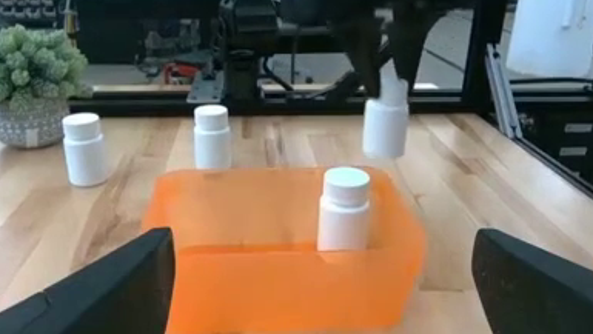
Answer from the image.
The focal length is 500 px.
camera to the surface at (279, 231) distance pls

Depth: 0.446 m.

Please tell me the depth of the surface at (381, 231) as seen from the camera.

Somewhere near 0.401 m.

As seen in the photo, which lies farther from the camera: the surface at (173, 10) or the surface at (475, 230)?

My answer is the surface at (173, 10).

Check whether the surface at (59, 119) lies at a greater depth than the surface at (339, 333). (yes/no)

Yes.

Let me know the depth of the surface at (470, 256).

Roughly 0.443 m from the viewpoint.

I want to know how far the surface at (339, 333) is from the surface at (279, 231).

About 0.119 m apart.

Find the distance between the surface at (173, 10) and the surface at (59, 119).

That's roughly 0.425 m.

